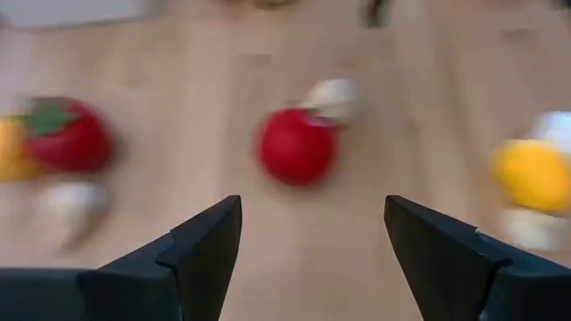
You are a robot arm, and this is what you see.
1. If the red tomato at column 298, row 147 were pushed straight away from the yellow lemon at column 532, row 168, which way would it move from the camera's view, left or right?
left
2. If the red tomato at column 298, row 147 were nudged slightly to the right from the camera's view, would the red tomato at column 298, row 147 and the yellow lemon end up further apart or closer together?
closer together
